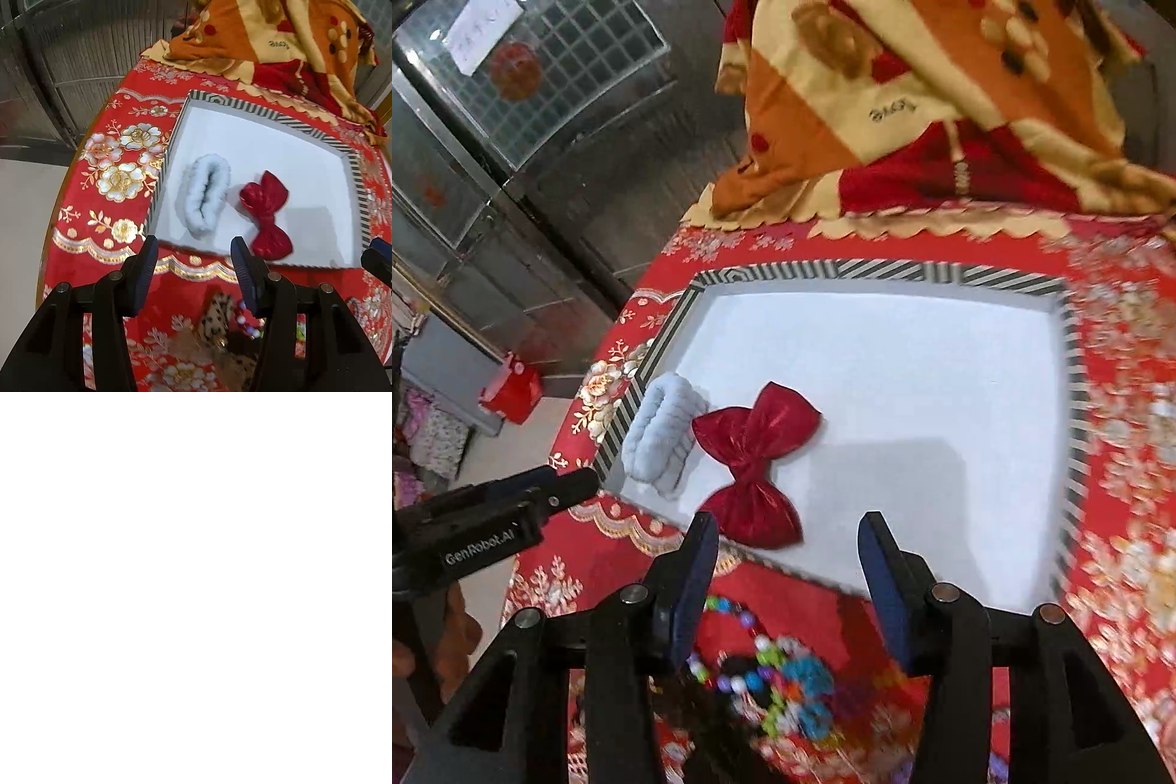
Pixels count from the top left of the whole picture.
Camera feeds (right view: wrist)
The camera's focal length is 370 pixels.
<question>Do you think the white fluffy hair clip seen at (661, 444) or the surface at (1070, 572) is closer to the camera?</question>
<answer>The surface at (1070, 572)</answer>
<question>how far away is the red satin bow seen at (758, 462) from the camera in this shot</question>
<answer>236 mm</answer>
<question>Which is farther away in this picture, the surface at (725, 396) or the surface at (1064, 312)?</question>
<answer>The surface at (725, 396)</answer>
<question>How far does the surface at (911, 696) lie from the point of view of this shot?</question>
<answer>143 mm</answer>
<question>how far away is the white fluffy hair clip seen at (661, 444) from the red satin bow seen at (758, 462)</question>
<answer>72 mm</answer>
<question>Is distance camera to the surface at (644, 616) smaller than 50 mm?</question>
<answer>No</answer>
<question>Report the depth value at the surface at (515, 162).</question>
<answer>696 mm</answer>
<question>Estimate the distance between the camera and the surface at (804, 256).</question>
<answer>371 mm</answer>
